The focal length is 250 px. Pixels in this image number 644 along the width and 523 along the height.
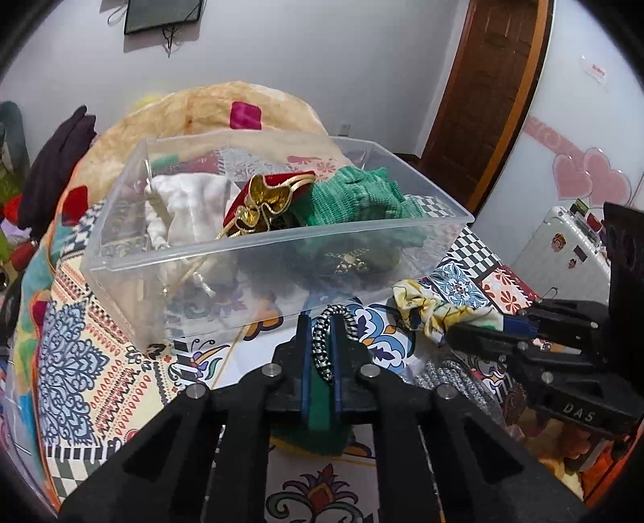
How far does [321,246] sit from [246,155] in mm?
154

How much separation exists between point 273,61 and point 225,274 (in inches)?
58.80

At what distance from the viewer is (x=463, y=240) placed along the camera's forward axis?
30.2 centimetres

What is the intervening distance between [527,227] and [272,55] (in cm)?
161.7

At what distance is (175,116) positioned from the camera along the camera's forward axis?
0.44m

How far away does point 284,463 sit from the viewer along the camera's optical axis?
9.4cm

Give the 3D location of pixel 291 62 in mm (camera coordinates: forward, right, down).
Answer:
(1099, -179, -1151)

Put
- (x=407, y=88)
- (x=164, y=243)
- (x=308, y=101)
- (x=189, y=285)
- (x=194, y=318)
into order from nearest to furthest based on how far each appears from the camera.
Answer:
(x=189, y=285)
(x=194, y=318)
(x=164, y=243)
(x=308, y=101)
(x=407, y=88)

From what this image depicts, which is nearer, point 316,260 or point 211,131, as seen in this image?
point 316,260

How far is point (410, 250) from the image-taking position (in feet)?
0.54

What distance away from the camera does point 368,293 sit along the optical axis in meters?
0.19

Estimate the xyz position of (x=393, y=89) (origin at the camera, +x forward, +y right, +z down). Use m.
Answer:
(1.508, 0.547, -1.304)

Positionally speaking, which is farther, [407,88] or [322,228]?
[407,88]

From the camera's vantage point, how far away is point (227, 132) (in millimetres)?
193

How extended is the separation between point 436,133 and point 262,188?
2.29 meters

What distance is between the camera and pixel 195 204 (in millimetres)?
139

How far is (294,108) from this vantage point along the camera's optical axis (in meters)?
0.63
